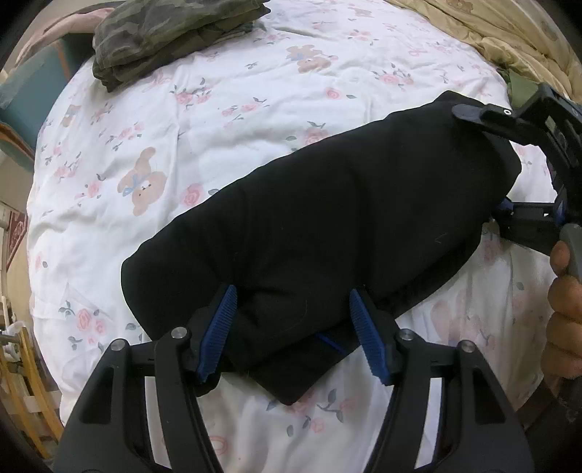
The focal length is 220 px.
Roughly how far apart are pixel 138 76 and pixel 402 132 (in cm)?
37.1

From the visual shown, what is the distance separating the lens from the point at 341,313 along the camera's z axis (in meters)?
0.106

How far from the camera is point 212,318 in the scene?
0.270 feet

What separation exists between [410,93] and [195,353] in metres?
0.285

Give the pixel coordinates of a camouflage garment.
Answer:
(170, 32)

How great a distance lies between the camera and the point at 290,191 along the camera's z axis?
112 mm

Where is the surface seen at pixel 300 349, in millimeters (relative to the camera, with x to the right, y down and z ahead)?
(4, 60, 105)

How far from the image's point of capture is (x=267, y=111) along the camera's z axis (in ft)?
0.567

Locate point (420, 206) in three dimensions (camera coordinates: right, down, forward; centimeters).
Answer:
(7.2, -1.5, 11.0)

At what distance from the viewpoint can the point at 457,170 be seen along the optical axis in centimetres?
10.9

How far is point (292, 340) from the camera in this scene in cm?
10.2

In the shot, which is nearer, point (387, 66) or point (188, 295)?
point (188, 295)

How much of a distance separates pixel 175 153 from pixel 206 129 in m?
0.034

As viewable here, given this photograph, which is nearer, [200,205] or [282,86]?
[200,205]

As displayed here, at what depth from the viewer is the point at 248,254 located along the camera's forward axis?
10.9cm

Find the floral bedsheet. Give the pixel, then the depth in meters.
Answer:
[226, 120], 0.173 meters

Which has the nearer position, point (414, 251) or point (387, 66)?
point (414, 251)

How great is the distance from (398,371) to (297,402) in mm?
78

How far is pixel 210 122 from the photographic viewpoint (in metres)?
0.173
